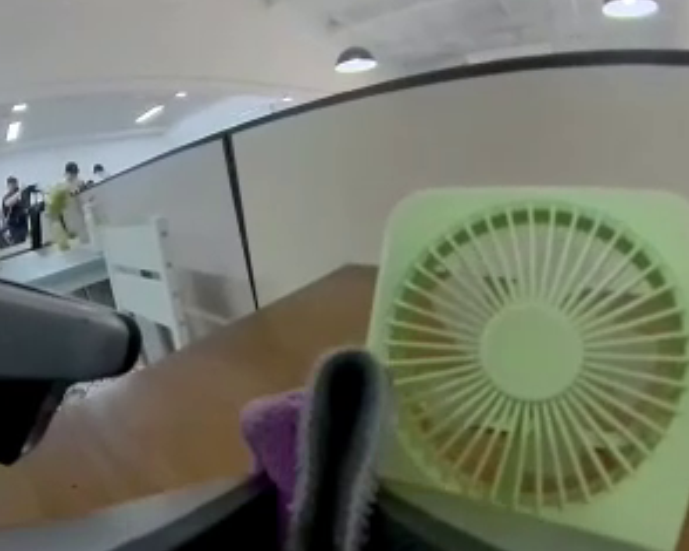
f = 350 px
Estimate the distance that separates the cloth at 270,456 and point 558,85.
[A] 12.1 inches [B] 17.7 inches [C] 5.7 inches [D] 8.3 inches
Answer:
[B] 17.7 inches
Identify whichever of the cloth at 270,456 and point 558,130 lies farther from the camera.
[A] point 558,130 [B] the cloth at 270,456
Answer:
[A] point 558,130
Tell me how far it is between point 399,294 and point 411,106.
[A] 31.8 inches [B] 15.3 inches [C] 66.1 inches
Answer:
[B] 15.3 inches
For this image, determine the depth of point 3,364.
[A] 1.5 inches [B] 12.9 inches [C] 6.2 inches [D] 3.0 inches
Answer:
[D] 3.0 inches
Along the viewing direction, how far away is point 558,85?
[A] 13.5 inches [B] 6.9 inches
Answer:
[A] 13.5 inches
